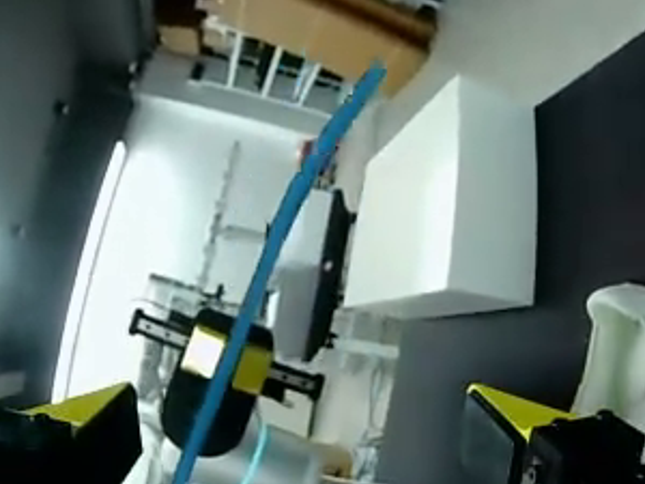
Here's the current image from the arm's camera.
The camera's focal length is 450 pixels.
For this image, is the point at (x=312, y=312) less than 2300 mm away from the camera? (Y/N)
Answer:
Y
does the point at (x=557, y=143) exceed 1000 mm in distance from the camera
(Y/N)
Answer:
N
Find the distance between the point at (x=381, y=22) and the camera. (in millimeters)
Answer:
3225 mm
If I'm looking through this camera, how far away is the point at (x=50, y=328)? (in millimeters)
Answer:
4319 mm
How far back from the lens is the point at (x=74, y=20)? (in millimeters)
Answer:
3878 mm
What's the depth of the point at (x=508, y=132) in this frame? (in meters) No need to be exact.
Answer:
0.59 m
